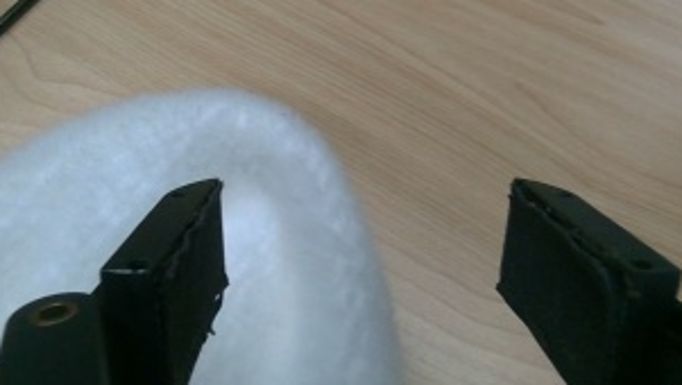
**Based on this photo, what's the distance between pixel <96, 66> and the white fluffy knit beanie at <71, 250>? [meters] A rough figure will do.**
approximately 0.09 meters

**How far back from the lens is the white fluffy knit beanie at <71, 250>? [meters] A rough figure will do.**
approximately 0.18 meters

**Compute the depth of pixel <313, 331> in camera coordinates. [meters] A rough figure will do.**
approximately 0.18 meters

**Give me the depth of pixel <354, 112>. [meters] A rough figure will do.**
approximately 0.22 meters

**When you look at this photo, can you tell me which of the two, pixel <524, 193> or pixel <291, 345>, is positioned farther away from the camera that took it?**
pixel <291, 345>

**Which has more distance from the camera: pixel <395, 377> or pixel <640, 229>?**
pixel <640, 229>

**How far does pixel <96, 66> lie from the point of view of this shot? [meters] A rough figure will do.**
approximately 0.21 meters

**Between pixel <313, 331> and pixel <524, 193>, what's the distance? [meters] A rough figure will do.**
approximately 0.11 meters

